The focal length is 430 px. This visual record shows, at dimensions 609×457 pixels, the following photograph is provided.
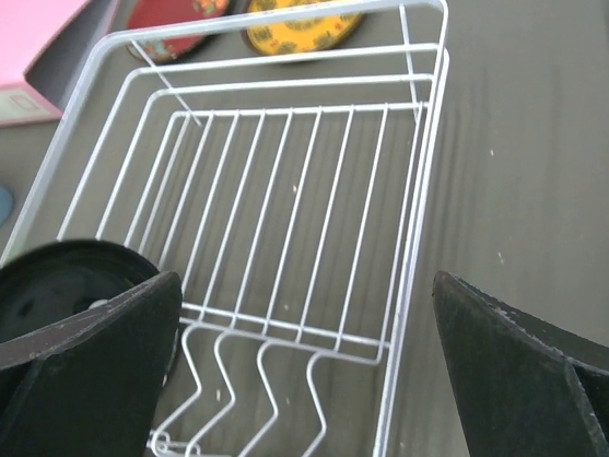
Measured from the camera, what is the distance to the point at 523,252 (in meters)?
0.300

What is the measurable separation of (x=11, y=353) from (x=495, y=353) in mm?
100

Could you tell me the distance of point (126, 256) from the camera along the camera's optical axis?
13.30 inches

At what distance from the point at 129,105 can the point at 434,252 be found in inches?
15.99

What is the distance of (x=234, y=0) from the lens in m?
0.517

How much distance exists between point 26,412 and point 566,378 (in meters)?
0.090

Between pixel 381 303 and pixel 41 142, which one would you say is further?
pixel 41 142

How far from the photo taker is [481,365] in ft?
0.348

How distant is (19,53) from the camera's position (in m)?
0.526

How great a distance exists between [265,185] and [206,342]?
0.495ft

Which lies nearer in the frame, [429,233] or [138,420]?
[138,420]

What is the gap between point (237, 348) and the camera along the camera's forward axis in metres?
0.359

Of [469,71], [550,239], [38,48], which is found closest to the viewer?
[550,239]

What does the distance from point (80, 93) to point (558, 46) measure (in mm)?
404

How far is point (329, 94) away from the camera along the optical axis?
0.415 m

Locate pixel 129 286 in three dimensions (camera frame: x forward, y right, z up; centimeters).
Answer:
(33.6, -13.5, -4.5)

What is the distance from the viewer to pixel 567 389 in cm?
7.1

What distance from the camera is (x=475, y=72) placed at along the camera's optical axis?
1.193 ft

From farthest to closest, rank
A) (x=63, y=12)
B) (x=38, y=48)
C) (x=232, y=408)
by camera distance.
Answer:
(x=63, y=12), (x=38, y=48), (x=232, y=408)

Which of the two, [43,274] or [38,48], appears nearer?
[43,274]

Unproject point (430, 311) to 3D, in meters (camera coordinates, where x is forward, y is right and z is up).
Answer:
(0.311, 0.092, -0.060)

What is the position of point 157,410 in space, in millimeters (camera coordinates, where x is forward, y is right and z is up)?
(367, -124, -154)

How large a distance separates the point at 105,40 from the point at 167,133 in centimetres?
12.1
